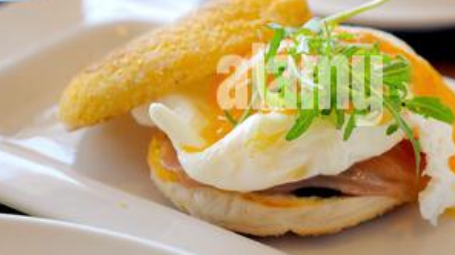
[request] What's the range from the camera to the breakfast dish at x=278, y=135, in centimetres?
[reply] 54.5 cm, roughly.
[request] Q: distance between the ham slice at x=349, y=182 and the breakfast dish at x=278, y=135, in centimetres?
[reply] approx 3.1 cm
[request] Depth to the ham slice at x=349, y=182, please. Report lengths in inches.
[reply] 22.0 in.
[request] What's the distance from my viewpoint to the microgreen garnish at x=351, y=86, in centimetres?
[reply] The camera is 55.1 cm from the microgreen garnish at x=351, y=86.
